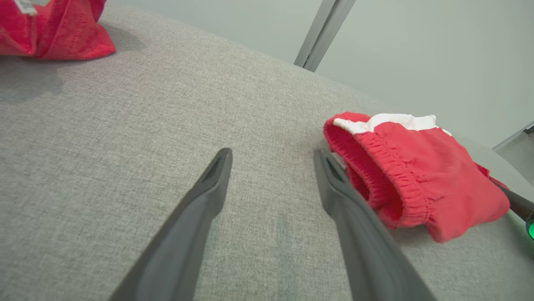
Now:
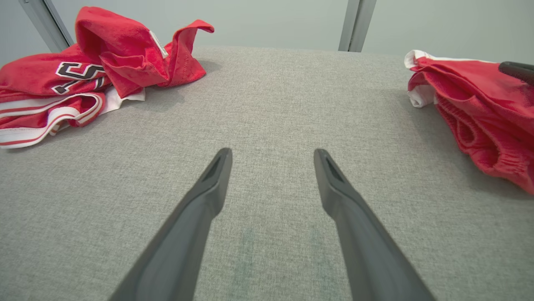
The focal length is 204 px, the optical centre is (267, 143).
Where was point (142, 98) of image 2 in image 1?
out of view
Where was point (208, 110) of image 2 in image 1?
[97, 118]
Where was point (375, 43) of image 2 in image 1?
[331, 64]
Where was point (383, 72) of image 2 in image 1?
[339, 109]
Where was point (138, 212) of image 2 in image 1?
out of view
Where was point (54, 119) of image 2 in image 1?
out of view
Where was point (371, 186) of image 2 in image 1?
[310, 283]
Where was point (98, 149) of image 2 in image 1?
out of view
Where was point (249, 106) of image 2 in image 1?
[168, 123]
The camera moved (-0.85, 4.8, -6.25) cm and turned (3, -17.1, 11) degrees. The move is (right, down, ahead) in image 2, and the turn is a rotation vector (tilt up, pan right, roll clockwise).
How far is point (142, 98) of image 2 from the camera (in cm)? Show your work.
Match in image 1: out of view, so can't triangulate
Estimated depth ≈ 25.3 cm
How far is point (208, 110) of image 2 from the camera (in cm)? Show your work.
Match in image 1: (97, 118)
Lens distortion: small
Corrected for the turn = (97, 118) rotated by (-3, 17.1, -11) degrees = (181, 154)
Shift in y = 154 - 110 = 44 px
Pixels from centre = 154 - 143 = 11 px
Depth = (focal length × move down - pixels from centre × move ahead) / shift = (204 × 4.8 - 11 × (-6.25)) / 44 = (979.2 - (-68.75)) / 44 = 1047.95 / 44 = 23.8 cm
